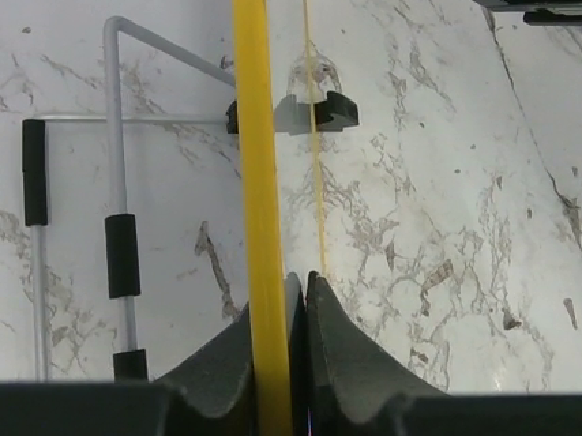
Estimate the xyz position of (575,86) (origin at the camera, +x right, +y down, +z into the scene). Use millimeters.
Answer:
(215, -99, 397)

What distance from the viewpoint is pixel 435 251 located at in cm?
32.8

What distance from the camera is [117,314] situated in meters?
0.265

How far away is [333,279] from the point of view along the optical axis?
0.304 meters

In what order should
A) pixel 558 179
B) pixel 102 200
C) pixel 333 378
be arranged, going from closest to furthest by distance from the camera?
pixel 333 378, pixel 102 200, pixel 558 179

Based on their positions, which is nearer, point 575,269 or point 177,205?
point 177,205

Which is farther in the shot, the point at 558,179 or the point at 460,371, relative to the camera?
the point at 558,179

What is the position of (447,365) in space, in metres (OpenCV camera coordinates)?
(0.093, 0.087, 0.313)

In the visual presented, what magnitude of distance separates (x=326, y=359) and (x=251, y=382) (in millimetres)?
13

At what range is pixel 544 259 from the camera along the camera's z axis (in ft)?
1.154

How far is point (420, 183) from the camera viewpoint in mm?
336

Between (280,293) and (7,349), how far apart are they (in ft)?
0.678

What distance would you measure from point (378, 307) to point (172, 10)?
0.210 m

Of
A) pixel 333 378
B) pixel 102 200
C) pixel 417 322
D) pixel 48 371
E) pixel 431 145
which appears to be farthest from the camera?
pixel 431 145

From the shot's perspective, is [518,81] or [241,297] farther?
[518,81]

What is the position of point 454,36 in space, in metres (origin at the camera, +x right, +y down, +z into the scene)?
(0.115, -0.128, 0.372)

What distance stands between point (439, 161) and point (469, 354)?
0.402ft

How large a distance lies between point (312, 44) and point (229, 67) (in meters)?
0.057

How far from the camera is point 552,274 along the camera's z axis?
351 mm

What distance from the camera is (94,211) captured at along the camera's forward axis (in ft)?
0.896

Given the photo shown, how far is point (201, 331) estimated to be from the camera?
0.275 metres

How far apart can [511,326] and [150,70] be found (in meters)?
0.265

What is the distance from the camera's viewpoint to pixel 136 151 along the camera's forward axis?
287mm
